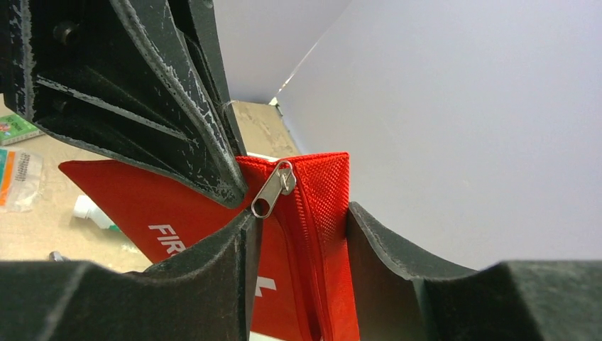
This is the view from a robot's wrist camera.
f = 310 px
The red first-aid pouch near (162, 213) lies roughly 2.9 inches from the fingertips.
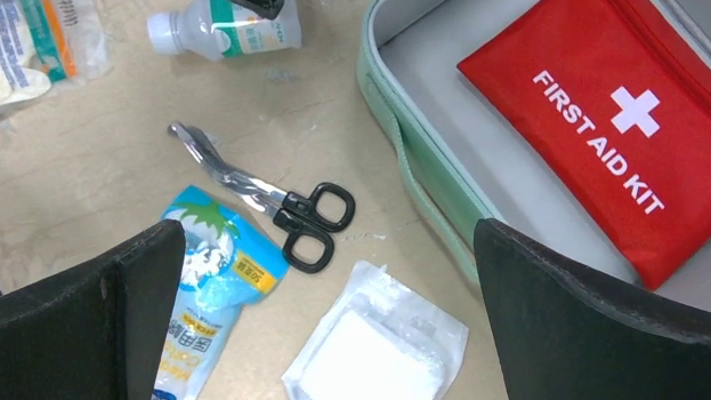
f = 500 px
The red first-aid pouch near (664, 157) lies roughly 10.8 inches from the fingertips.
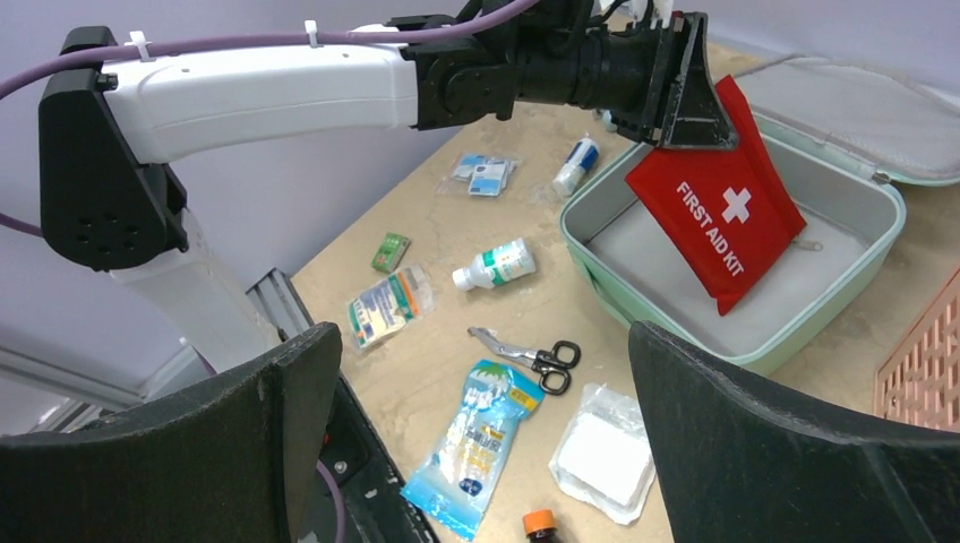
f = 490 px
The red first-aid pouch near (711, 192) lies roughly 14.4 inches from the fingertips.
